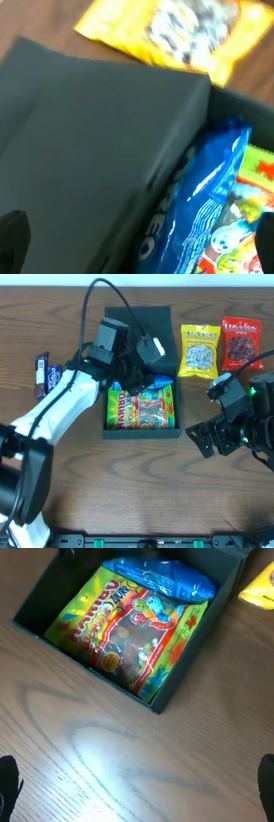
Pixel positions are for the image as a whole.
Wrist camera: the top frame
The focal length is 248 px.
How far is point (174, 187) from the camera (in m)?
0.17
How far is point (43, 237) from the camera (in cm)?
16.2
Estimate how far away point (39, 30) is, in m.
0.30
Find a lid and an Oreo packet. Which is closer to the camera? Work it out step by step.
Lid: pixel (62, 137), depth: about 20.4 cm
Oreo packet: pixel (198, 198), depth: about 16.2 cm
Depths: 16.2 < 20.4
Answer: Oreo packet
